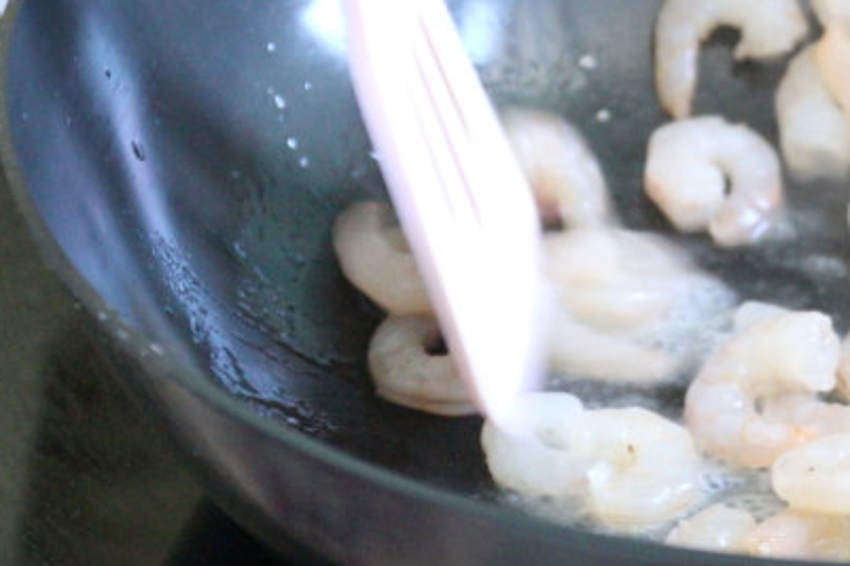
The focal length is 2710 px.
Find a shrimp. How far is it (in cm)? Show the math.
Position in the image: (600, 461)
Edges: (484, 437), (698, 482)
Span in pixels = sqrt((698 - 484)^2 + (482 - 437)^2) = 219 px
Physical span: about 5.0 cm
Depth = focal length * physical span / span in pixels = 2710 * 5.0 / 219 = 61.9 cm
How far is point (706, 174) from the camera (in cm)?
74.3
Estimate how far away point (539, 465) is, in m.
0.62
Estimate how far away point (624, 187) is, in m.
0.77
